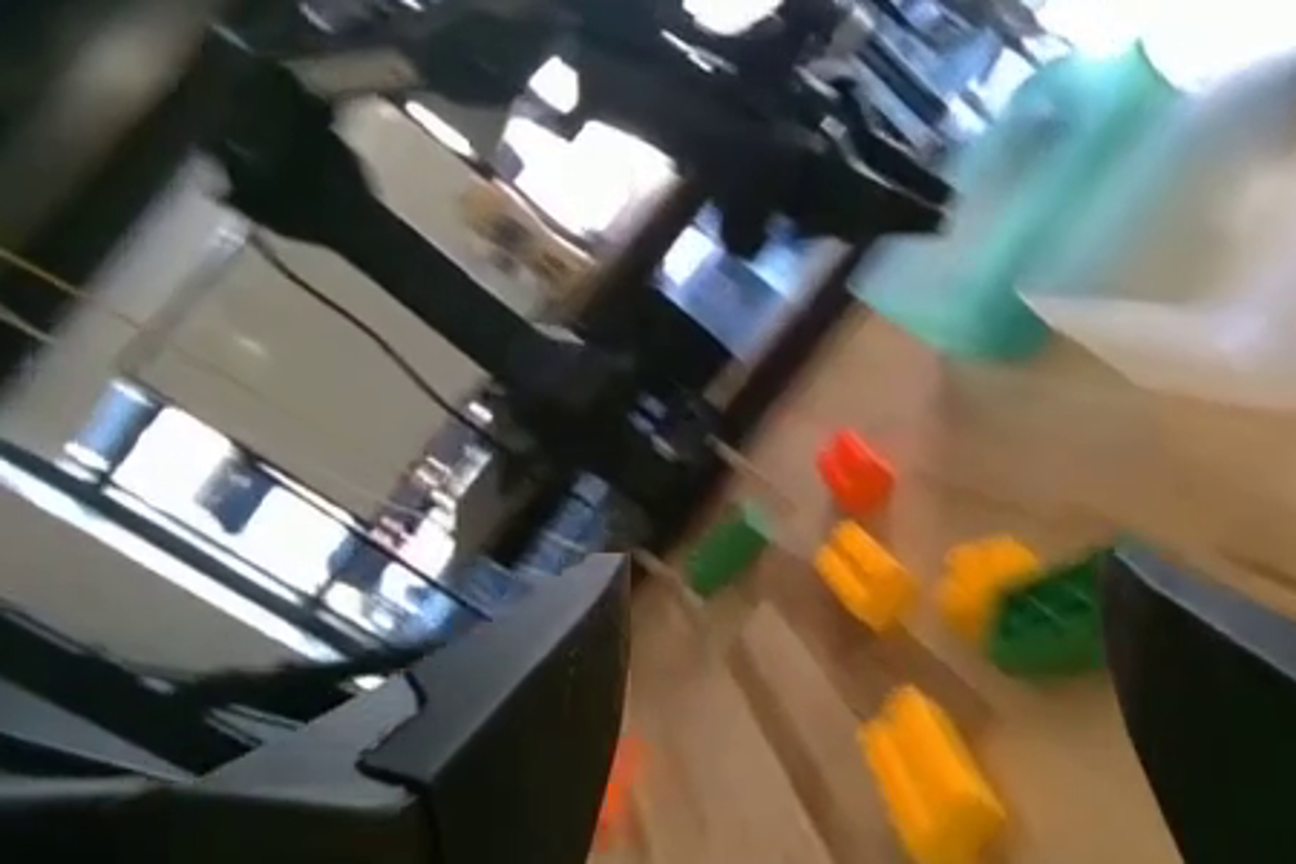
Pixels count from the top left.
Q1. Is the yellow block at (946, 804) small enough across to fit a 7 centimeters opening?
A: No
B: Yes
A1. B

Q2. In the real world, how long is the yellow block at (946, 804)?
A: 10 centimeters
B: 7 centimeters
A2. B

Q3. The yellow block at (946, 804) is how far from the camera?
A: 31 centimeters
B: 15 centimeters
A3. A

